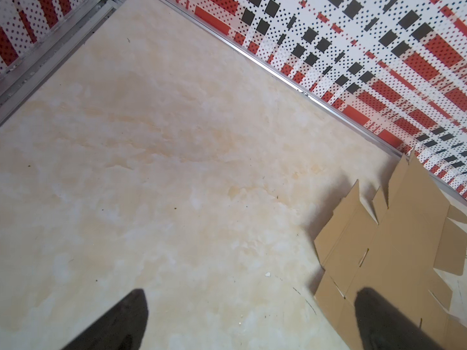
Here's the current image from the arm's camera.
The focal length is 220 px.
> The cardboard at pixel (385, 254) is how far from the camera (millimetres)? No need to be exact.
~388 mm.
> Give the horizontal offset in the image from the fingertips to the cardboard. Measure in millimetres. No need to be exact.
Right by 243 mm.
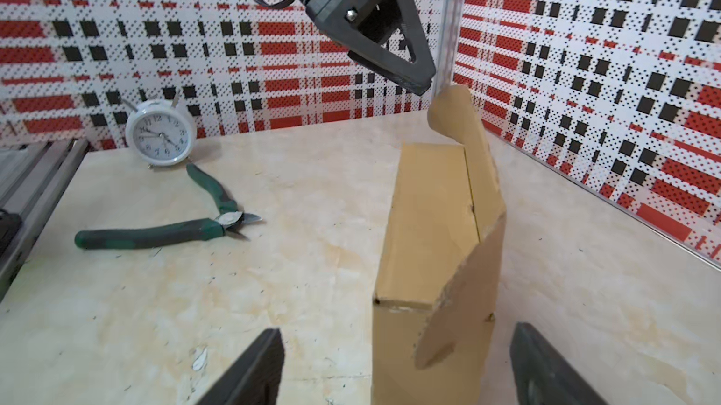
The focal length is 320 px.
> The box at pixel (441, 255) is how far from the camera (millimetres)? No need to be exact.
~151 mm.
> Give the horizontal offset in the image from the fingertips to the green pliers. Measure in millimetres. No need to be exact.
Left by 209 mm.
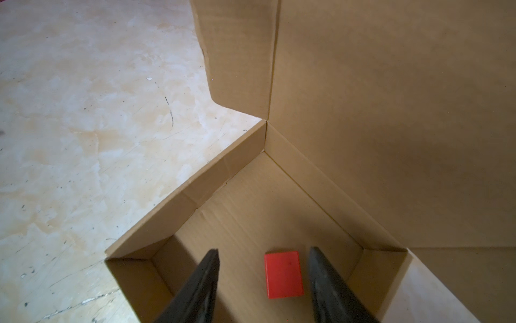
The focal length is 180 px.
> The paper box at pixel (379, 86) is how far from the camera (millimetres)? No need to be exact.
~76 mm.
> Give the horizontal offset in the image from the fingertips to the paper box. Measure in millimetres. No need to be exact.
Right by 51 mm.
